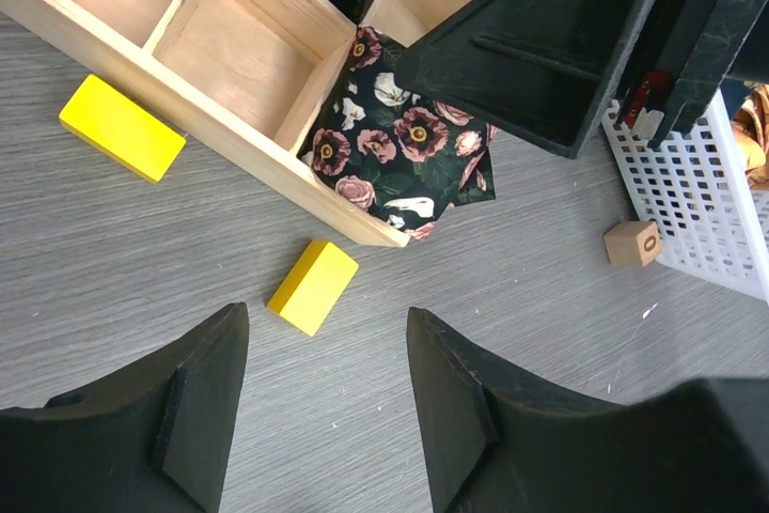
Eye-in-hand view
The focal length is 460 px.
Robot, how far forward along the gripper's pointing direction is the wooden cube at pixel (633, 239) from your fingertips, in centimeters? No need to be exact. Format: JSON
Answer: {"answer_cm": 18}
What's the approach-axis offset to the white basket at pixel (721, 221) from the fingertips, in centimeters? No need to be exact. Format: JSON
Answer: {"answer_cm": 16}
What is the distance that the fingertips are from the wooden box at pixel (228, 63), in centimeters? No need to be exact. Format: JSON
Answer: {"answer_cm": 17}
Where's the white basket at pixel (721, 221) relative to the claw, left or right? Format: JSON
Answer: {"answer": "right"}
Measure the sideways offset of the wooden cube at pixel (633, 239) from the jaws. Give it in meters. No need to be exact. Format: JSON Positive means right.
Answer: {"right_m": 0.26}
